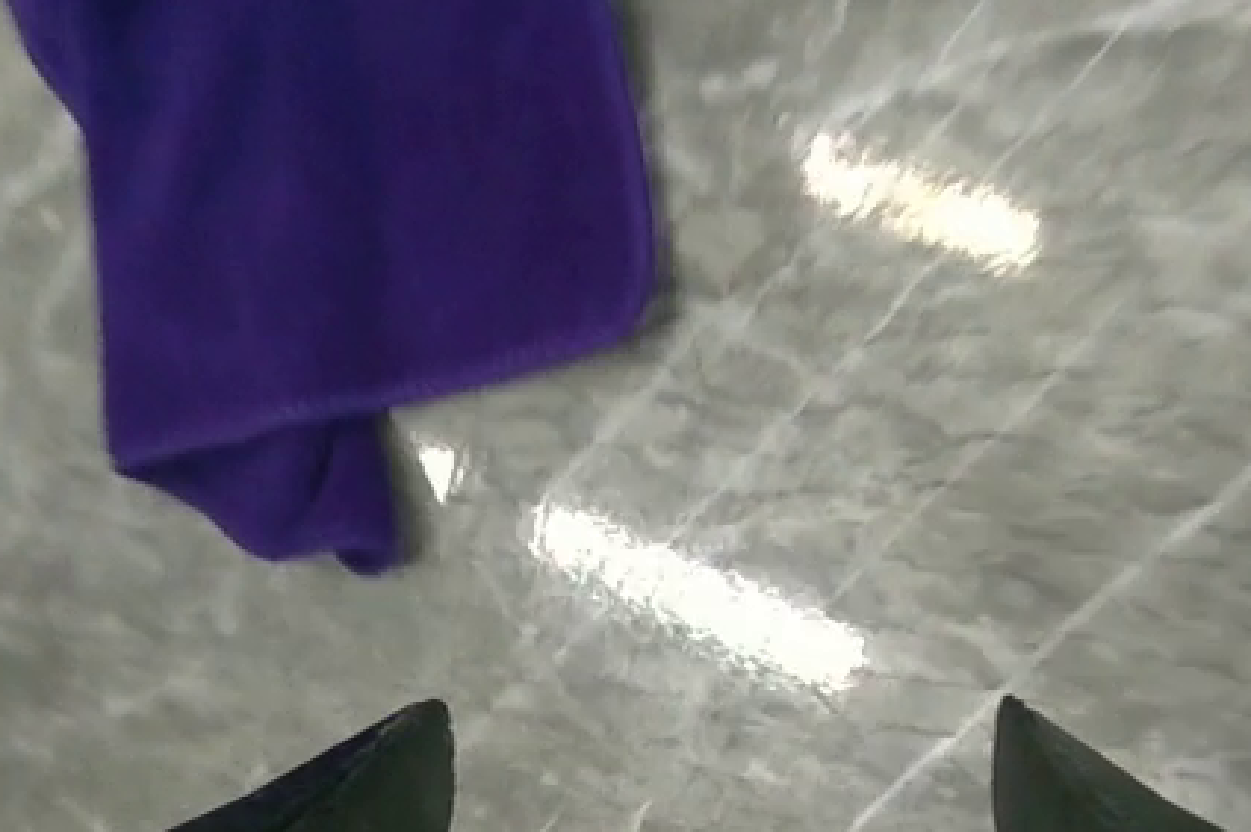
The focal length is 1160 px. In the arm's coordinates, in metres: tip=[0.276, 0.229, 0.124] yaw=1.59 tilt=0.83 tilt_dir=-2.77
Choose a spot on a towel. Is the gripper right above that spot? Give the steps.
Towel: at (352, 101)
Going straight down, the gripper lands at: (918, 624)
Gap right in the image ≈ -0.137 m
Gap up in the image ≈ 0.121 m
Image right, in the arm's axes = (cos(yaw), sin(yaw)) = (cos(1.59), sin(1.59)) = (-0.019, 1.000)
Image up, in the arm's axes = (-sin(yaw), cos(yaw)) = (-1.000, -0.019)
Move = gap right × image right + gap up × image up = -0.137 × (-0.019, 1.000) + 0.121 × (-1.000, -0.019) = (-0.118, -0.139) m
Target = tip + move = (0.276, 0.229) + (-0.118, -0.139) = (0.158, 0.090) m
Distance to move = √((-0.118)² + (-0.139)²) = 0.182 m
Lined up (within 0.02 m)? 0.182 ≥ 0.02, so no
